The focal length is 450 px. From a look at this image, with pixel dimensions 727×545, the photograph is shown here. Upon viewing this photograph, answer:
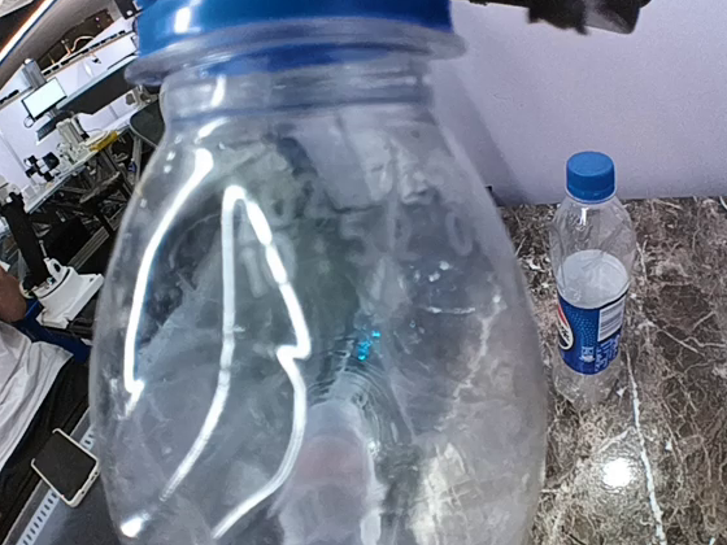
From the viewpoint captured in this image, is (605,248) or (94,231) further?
(94,231)

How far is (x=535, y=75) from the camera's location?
0.519 m

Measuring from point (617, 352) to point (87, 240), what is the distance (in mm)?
3482

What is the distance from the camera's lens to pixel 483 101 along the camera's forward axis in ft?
1.875

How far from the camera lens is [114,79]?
2.210 feet

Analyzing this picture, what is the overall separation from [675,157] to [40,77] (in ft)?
11.326

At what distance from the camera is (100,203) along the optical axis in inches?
99.19

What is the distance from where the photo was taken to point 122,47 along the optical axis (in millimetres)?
3016

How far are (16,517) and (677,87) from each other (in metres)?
1.109

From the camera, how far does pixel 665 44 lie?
1.379ft

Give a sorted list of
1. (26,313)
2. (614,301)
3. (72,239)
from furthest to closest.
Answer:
(72,239), (26,313), (614,301)

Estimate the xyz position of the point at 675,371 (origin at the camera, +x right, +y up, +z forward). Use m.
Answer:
(0.296, -0.092, 0.344)

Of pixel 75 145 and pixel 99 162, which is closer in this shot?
pixel 75 145

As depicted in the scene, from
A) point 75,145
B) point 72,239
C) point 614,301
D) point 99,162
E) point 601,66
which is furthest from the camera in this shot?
point 72,239

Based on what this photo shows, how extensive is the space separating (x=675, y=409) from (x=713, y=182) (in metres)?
0.388

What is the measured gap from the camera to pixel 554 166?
596 millimetres

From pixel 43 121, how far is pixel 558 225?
3315 mm

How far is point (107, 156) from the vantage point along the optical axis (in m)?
2.672

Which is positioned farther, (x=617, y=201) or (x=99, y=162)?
(x=99, y=162)

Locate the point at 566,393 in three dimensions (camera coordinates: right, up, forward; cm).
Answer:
(18.3, -10.7, 36.1)

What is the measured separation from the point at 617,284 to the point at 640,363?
163 mm

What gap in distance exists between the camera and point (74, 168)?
7.994 feet

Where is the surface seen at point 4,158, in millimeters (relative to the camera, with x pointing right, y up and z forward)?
(-2486, 811, 2328)
